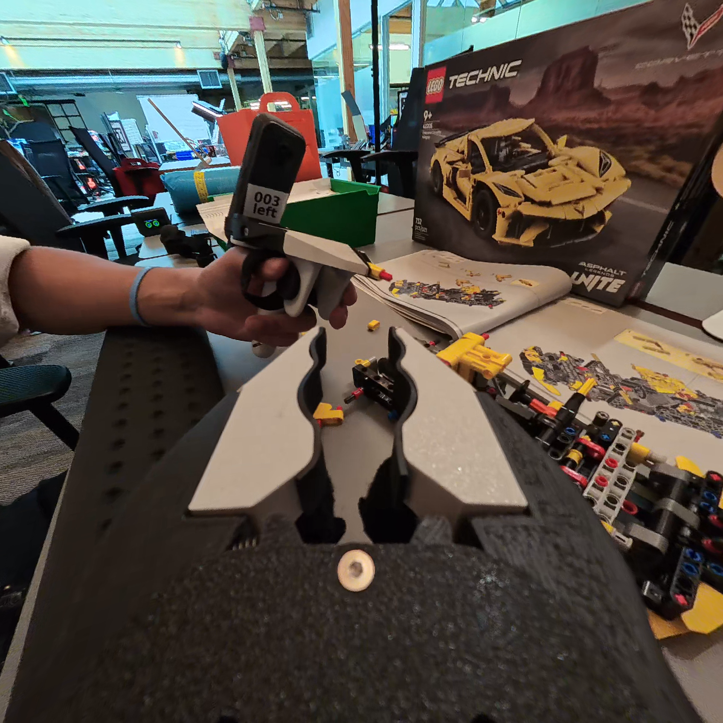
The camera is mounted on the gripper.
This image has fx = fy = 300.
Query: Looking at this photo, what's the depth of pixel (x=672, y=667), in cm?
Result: approximately 12.8 centimeters
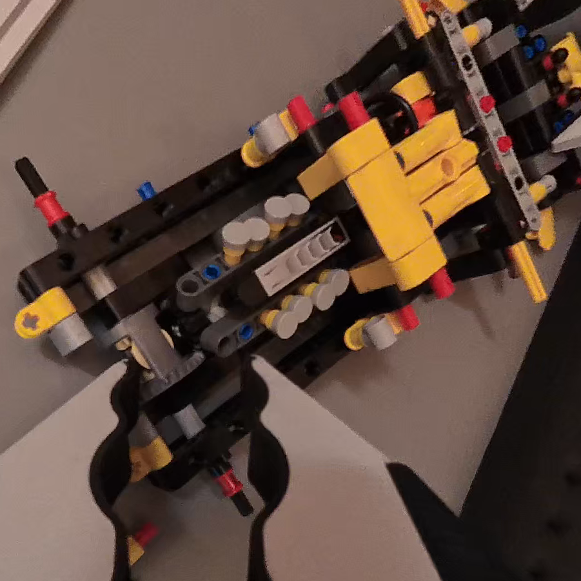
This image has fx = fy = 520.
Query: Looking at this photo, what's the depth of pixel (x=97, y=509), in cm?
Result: approximately 7.4 centimeters
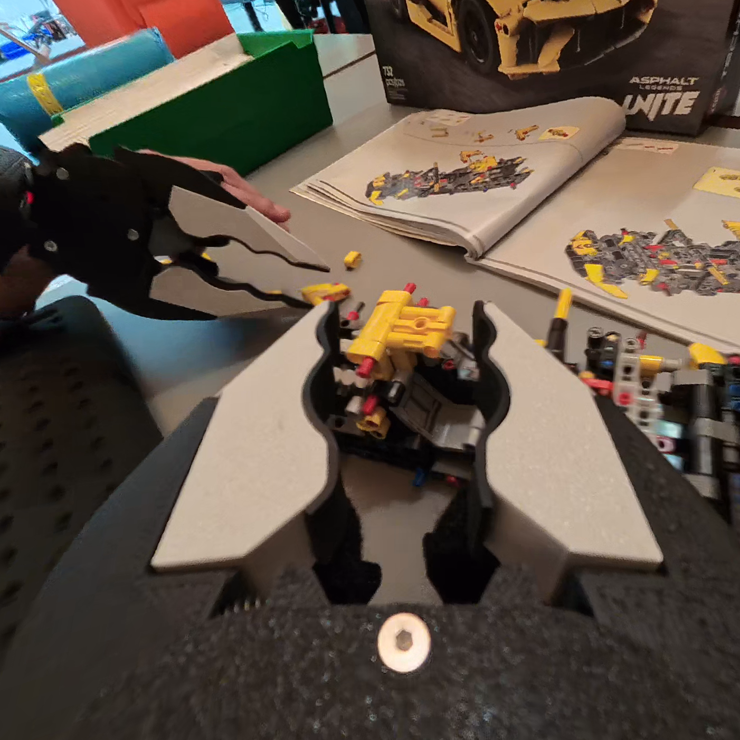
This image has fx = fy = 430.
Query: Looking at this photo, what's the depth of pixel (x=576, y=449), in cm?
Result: approximately 7.7 centimeters
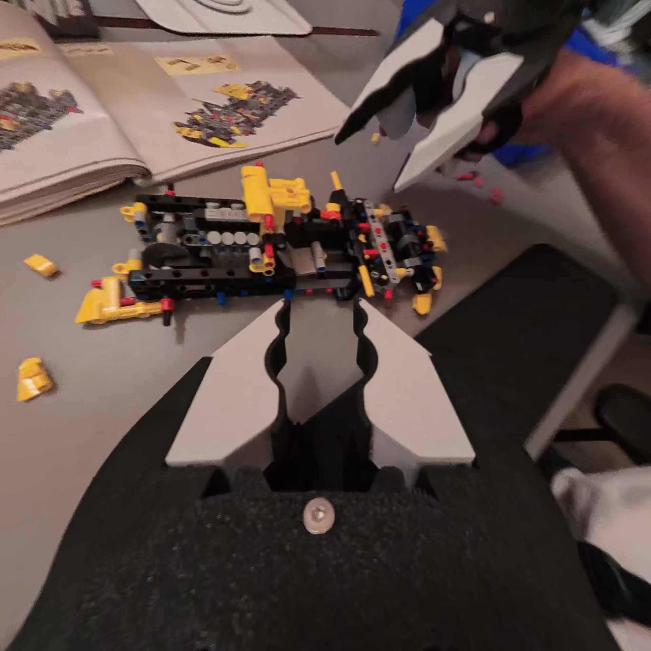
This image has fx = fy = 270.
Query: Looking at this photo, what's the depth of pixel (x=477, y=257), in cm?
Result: approximately 29.1 centimeters
